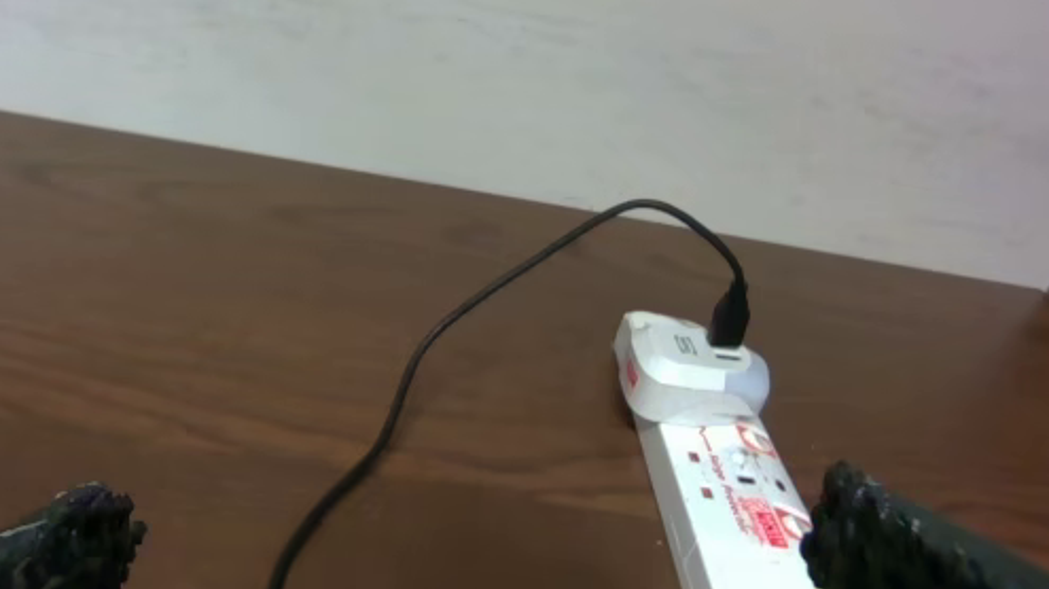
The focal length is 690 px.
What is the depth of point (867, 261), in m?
0.63
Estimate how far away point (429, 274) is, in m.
0.48
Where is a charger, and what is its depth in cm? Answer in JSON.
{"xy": [687, 369], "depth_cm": 33.6}
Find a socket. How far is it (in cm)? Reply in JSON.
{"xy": [736, 518], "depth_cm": 29.6}
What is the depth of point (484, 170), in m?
0.61
